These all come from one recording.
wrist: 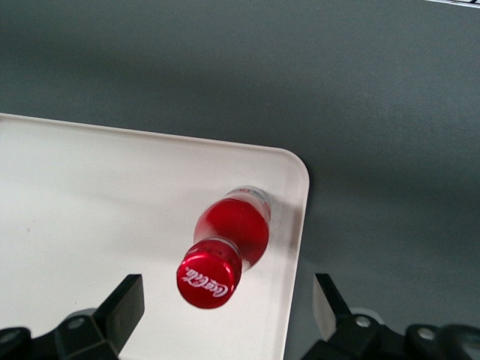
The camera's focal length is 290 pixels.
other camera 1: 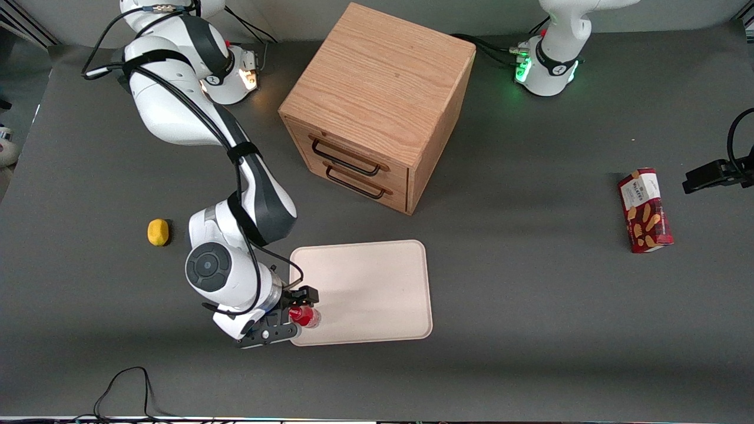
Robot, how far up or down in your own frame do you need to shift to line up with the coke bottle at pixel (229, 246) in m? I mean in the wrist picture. 0.019 metres up.
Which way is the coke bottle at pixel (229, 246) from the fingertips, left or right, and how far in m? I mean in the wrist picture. 0.002 metres right.
